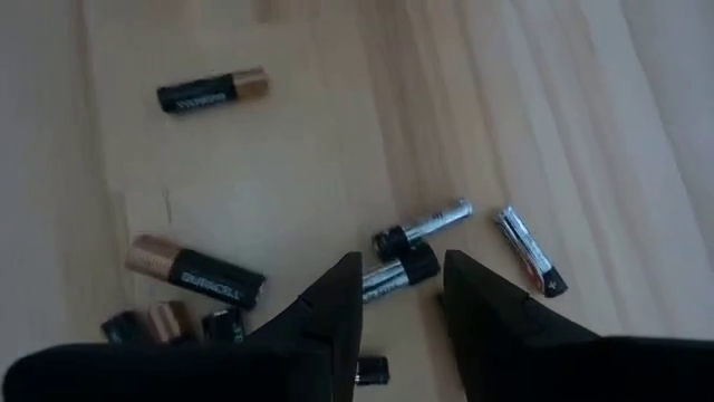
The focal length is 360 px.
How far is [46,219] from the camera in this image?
0.14 m

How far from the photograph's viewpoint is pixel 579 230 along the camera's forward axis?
0.541 feet

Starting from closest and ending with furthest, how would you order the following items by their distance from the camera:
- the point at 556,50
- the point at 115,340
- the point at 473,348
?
the point at 473,348, the point at 115,340, the point at 556,50

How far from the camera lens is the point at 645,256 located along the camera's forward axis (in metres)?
0.17

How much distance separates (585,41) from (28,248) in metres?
0.26

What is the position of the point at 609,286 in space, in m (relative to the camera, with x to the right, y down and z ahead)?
(0.114, 0.038, 0.163)

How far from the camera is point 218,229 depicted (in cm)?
14.4

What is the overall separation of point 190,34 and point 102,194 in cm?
7.6

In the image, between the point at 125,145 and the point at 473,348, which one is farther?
the point at 125,145

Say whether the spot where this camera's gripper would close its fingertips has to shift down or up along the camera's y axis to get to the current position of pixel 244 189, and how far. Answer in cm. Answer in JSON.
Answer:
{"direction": "up", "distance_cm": 2.4}

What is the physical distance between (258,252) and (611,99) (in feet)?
0.60

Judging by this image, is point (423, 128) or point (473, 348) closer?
point (473, 348)

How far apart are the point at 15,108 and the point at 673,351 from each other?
0.20 m

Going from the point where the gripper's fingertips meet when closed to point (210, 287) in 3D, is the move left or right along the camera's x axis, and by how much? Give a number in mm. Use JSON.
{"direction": "left", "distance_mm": 64}

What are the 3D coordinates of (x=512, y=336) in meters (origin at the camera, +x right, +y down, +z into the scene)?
(0.026, 0.022, 0.061)

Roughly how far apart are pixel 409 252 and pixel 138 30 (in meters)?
0.15

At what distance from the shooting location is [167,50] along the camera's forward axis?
15.2cm

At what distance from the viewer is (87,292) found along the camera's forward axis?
135mm

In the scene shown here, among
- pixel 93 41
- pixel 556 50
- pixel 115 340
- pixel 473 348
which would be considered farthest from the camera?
pixel 556 50

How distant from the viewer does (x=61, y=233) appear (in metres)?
0.14

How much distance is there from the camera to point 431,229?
0.15 meters

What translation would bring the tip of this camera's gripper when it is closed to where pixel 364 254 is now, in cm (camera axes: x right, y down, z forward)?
(-0.8, 0.2, 4.1)

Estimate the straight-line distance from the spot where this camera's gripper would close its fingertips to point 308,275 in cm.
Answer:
5.0

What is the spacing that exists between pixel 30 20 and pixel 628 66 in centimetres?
27.3

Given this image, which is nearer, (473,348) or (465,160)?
(473,348)

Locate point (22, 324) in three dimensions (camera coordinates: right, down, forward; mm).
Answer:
(-123, 44, 131)

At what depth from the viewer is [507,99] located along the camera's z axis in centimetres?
17.0
